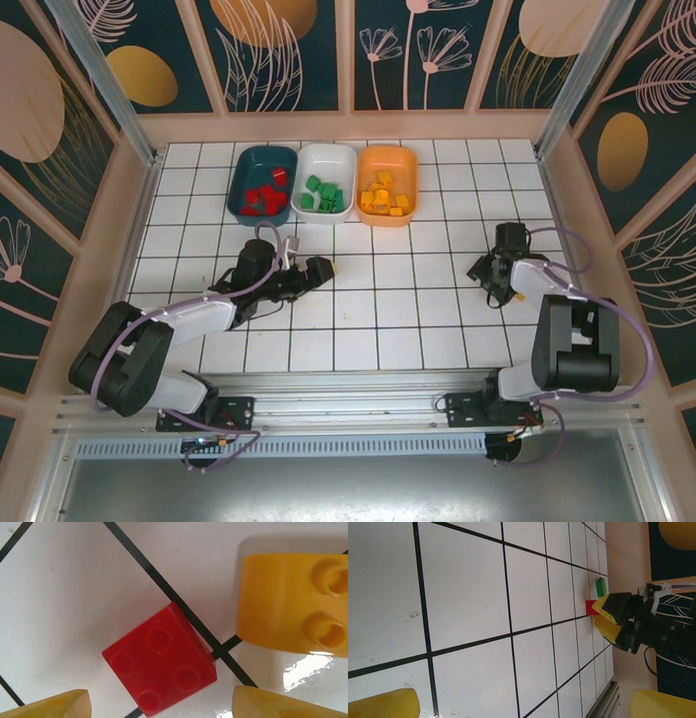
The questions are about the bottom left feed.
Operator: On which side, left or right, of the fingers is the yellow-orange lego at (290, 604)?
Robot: right
